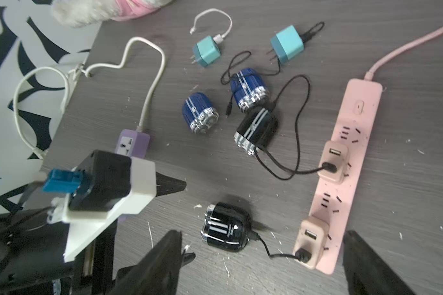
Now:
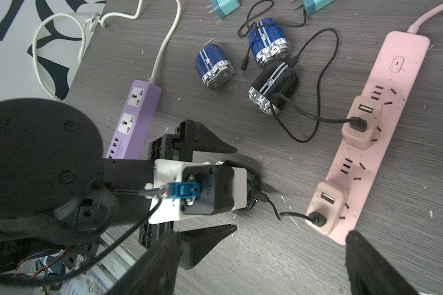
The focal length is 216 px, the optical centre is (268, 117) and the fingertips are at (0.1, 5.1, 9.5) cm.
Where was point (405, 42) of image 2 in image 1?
[363, 88]
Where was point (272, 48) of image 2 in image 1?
[252, 95]
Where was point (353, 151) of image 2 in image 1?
[330, 186]
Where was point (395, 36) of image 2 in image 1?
[354, 83]
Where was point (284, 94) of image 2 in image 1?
[266, 137]
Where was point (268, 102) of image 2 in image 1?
[252, 145]
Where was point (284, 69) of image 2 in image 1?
[265, 115]
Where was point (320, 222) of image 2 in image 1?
[306, 258]
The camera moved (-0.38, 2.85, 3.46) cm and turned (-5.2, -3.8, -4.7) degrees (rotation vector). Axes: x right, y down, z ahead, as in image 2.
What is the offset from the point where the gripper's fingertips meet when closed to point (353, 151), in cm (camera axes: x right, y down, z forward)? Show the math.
Match in image 1: (330, 186)
Lens distortion: small, but non-square pixels can throw off triangulation
Depth ≈ 23.8 cm
Right of the camera ≈ 9.4 cm
Down from the camera ≈ 3.6 cm
Offset = (right, down, depth) − fingertips = (9.4, 3.6, 23.8) − (0.1, 5.1, 9.5) = (9.3, -1.5, 14.3) cm
If I closed now, would that point be between the fingertips? no
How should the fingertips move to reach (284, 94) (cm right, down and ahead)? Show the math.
Match in image 1: (266, 137)
Lens distortion: small, but non-square pixels can throw off triangulation
Depth ≈ 30.3 cm
Right of the camera ≈ 2.2 cm
Down from the camera ≈ -2.9 cm
Offset = (right, down, depth) − fingertips = (2.2, -2.9, 30.3) − (0.1, 5.1, 9.5) = (2.1, -8.0, 20.8) cm
If I closed now, would that point be between the fingertips? no
